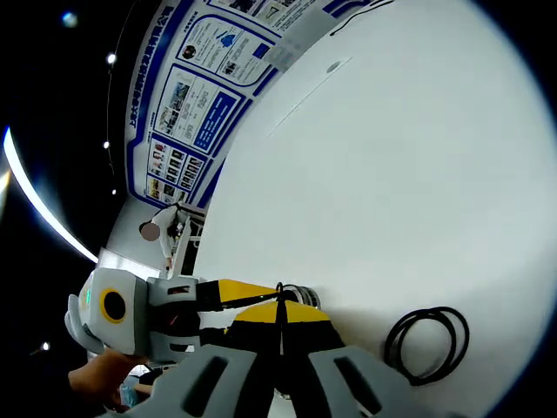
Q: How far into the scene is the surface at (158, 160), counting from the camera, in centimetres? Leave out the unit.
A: 258.4
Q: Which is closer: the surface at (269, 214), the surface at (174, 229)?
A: surface at (269, 214)
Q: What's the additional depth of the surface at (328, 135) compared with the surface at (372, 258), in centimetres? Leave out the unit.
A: 10.0
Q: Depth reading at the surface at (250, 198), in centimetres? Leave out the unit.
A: 35.7
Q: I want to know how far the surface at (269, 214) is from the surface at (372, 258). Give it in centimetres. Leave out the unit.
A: 17.3
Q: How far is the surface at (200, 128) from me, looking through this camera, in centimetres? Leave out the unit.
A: 216.4
